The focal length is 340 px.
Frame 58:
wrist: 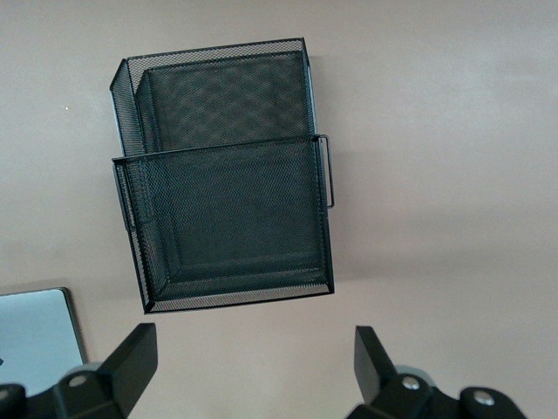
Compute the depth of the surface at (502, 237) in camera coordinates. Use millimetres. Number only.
575

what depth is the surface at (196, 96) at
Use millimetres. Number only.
529

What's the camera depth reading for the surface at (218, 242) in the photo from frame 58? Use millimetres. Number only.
566

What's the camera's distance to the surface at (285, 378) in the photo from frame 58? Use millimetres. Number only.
623

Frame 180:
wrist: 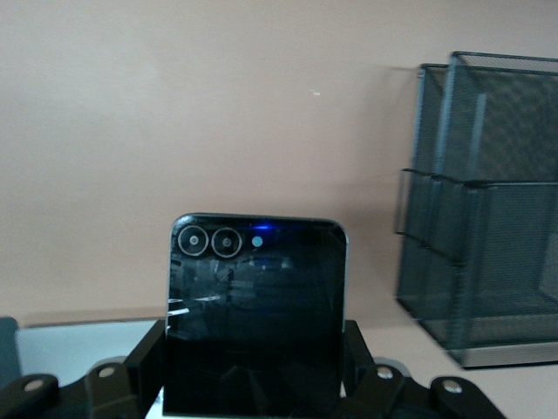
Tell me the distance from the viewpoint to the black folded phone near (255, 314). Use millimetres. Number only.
140

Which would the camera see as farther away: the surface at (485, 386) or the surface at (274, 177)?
surface at (485, 386)

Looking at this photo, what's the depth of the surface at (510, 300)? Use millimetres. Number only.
516

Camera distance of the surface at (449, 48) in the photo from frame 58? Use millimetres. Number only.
520

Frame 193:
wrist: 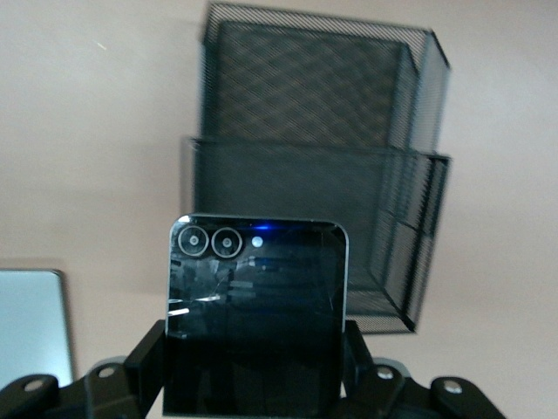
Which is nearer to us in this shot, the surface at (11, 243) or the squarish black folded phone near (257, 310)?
squarish black folded phone near (257, 310)

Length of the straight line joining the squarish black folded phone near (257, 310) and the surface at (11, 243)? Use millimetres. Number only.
473

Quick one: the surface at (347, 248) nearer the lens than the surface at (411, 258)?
Yes.

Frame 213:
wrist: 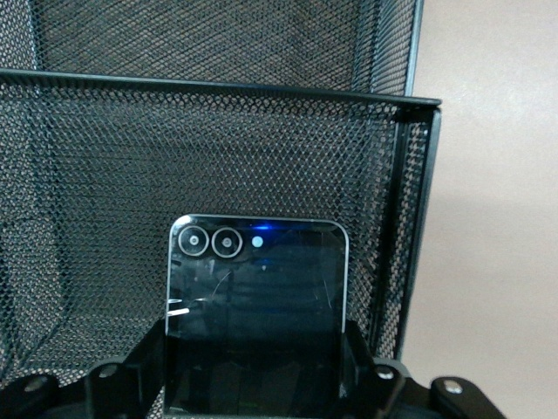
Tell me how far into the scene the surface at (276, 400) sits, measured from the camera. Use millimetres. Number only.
139

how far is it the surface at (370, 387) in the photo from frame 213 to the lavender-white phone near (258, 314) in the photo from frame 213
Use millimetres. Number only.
53

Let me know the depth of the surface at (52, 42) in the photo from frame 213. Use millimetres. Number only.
250

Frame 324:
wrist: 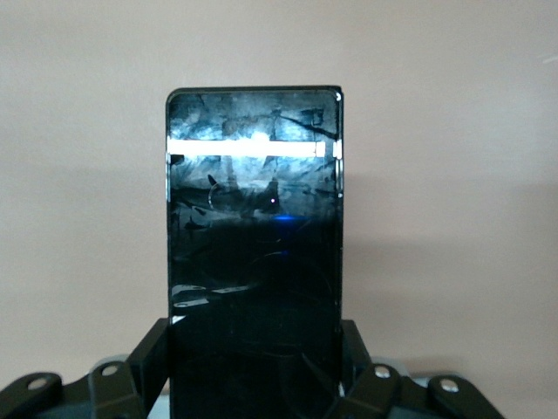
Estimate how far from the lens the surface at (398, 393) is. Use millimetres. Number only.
101

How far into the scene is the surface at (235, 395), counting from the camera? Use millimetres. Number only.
140

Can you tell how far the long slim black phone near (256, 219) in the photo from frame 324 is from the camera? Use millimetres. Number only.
137

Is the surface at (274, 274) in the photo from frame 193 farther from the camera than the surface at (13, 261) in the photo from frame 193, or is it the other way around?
surface at (13, 261) in the photo from frame 193

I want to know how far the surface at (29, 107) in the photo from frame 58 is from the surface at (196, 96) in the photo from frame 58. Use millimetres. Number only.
268

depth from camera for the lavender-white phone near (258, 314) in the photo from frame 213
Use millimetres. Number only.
140

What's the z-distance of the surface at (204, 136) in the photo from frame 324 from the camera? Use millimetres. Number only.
137

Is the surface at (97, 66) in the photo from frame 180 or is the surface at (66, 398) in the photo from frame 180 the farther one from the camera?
surface at (97, 66) in the photo from frame 180

